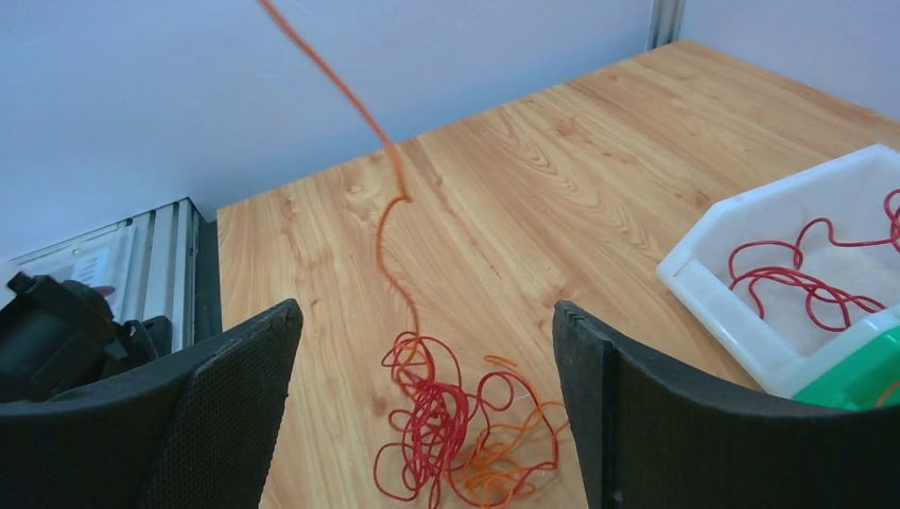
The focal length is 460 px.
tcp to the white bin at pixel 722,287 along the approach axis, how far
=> About 102 mm
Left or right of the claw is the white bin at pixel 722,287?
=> Right
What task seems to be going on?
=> Untangling and sorting cords
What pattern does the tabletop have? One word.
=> Woodgrain
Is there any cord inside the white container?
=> Yes, there is red cord inside it.
